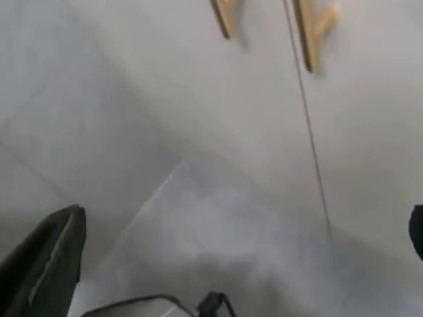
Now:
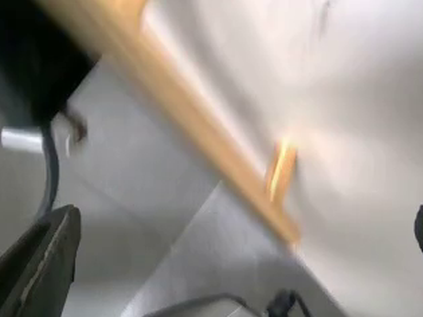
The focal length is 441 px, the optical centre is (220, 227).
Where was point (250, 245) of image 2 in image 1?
[185, 250]
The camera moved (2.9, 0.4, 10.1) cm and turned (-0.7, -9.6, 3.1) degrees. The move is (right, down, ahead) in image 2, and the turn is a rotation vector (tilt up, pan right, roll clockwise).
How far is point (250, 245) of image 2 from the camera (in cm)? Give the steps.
Same point in image 1: (185, 250)
Lens distortion: small
Corrected for the turn = (185, 250) rotated by (0.7, 9.6, -3.1) degrees = (260, 244)
Parallax in x = 260 - 250 = 10 px
Pixels from centre = 260 - 220 = 40 px
Depth = (focal length * move right - pixels from centre * move ahead) / parallax = (441 * 2.9 - 40 * 10.1) / 10 = (1278.9 - 404) / 10 = 874.9 / 10 = 87.5 cm
